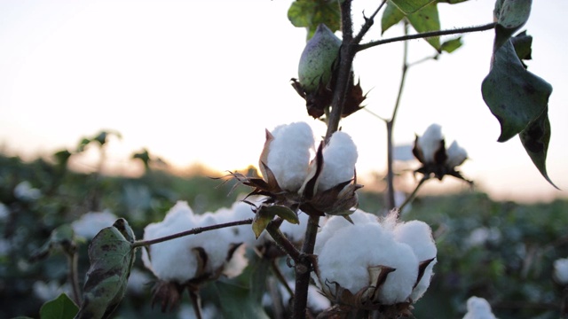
Straight-line distance, the green seed pod @ (318, 58) to the green leaf @ (513, 92): 0.111 metres.
The green leaf @ (513, 92) sits 0.440 metres from the camera.
Seen from the camera, the fluffy white fiber cluster @ (373, 252) lies at a depth of 0.466 metres.
